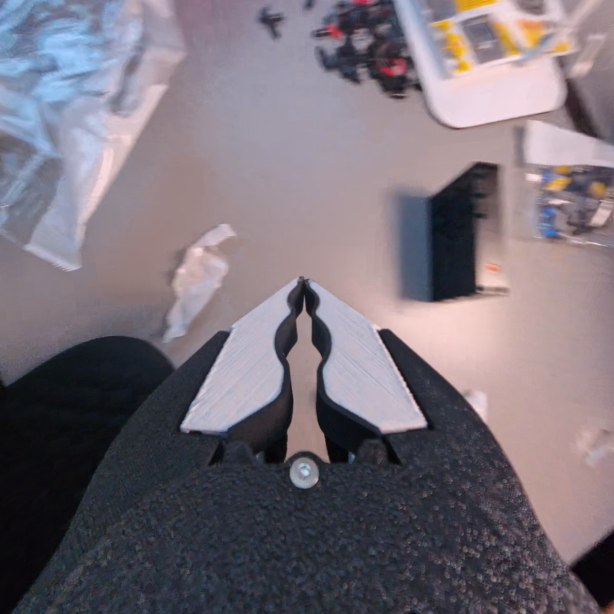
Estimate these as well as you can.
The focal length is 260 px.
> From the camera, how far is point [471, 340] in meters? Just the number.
0.245
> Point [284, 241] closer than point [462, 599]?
no
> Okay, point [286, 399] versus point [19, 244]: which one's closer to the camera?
point [286, 399]
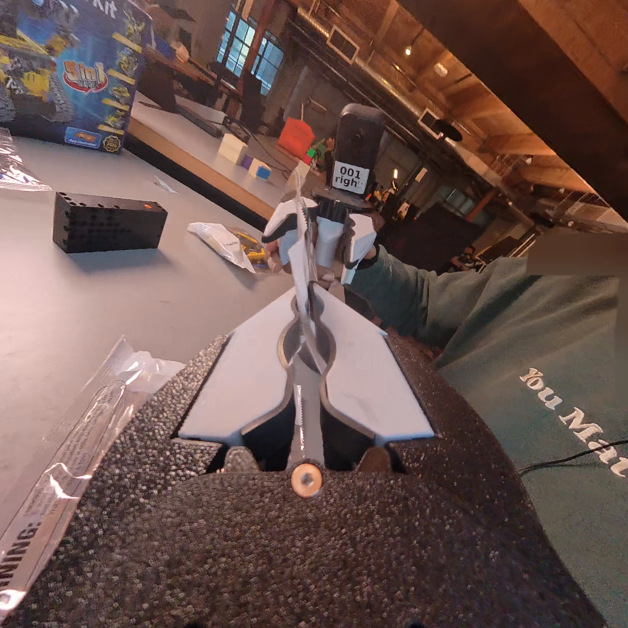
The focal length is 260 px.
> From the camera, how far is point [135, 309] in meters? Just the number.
0.274
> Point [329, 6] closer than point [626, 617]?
no
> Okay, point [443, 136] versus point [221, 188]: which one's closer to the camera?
point [221, 188]
